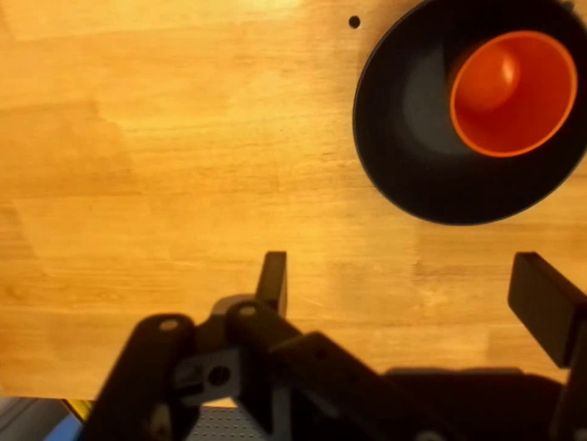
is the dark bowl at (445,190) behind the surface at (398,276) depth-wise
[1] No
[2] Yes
1
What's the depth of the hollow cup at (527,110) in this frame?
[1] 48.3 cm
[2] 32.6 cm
2
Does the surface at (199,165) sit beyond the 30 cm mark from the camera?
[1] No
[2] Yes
2
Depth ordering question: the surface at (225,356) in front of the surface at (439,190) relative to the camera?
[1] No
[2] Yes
2
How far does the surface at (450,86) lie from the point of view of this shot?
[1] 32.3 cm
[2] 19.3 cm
1
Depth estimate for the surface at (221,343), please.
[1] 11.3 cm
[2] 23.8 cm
1
